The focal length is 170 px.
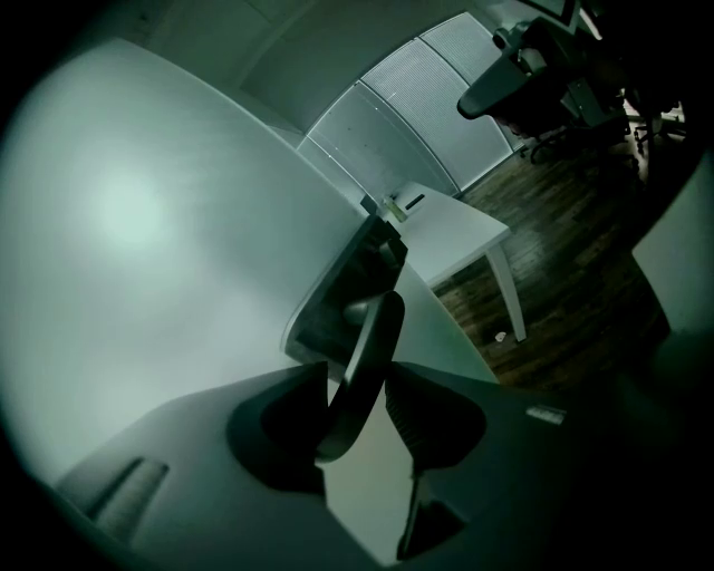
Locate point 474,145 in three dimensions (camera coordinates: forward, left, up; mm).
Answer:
(1670, -1619, 1879)

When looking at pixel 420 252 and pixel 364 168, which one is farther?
pixel 364 168

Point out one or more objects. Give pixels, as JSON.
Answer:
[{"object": "handle", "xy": [363, 374]}]

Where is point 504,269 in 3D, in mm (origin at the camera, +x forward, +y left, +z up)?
(445, -478, 36)

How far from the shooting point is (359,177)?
2264mm

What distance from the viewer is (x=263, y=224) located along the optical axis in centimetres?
11.9

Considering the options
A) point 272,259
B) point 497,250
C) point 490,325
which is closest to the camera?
point 272,259

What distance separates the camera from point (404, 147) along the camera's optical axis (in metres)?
1.91

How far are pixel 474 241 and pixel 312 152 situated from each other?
6.796ft

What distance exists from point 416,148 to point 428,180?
0.47 meters

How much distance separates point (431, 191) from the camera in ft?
3.29

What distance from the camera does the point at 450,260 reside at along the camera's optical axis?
18.55 inches

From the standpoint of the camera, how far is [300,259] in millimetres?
126

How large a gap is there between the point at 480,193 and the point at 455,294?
1653 mm

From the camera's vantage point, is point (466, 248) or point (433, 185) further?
point (433, 185)

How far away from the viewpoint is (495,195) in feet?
4.97

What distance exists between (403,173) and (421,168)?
26.2 cm

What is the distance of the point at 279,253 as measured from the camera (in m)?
0.12
